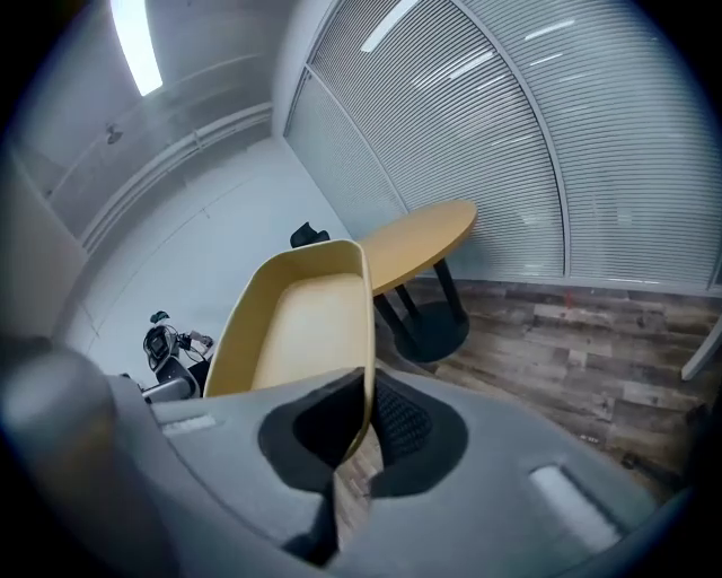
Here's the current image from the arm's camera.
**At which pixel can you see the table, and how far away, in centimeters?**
<420, 244>, 61.9 cm

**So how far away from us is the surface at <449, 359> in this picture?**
roughly 97.5 cm

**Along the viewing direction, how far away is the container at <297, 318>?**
roughly 15.9 cm

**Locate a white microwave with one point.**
no white microwave in view

